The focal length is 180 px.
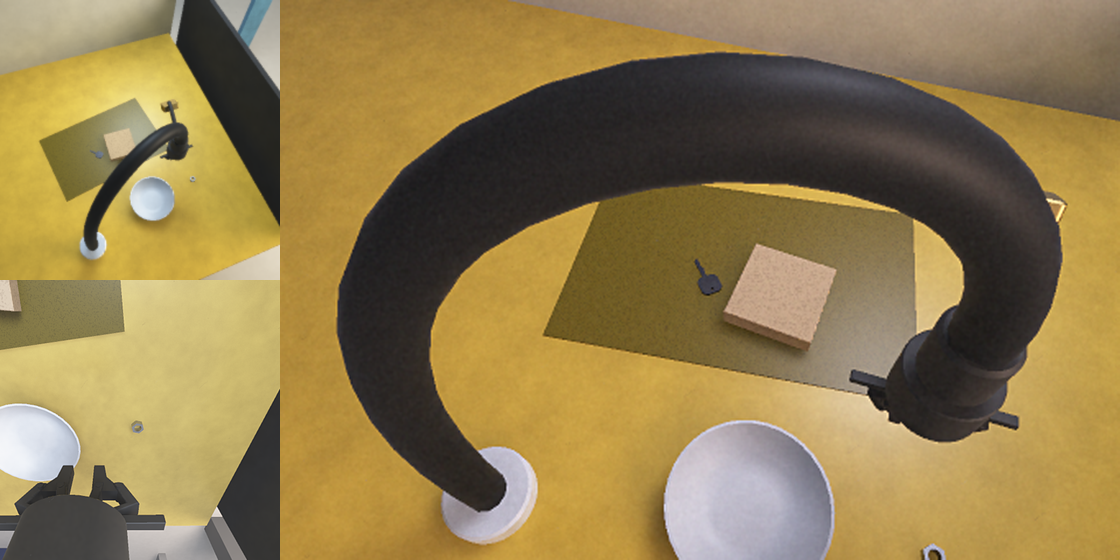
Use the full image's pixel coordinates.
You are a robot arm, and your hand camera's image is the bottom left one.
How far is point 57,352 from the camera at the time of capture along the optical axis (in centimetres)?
24.2

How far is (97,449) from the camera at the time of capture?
34.4cm

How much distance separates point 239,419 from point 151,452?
166 mm

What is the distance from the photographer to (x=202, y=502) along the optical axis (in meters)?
0.482

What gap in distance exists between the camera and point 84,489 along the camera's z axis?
39.8cm

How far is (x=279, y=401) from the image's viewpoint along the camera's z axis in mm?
421

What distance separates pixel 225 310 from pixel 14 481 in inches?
18.83

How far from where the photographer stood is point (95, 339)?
0.244m

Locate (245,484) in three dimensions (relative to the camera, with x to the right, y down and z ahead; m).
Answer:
(0.251, 0.158, 0.503)

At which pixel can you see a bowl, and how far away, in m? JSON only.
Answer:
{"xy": [28, 441], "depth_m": 0.305}

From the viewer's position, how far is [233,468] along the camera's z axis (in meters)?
0.428

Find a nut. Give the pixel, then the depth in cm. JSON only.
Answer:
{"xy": [137, 429], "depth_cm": 33.0}

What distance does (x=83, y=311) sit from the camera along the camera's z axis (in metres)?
0.223

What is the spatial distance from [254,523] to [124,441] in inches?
14.81

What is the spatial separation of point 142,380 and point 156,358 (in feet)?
0.123

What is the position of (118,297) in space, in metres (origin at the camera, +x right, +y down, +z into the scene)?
(-0.030, -0.152, 0.224)
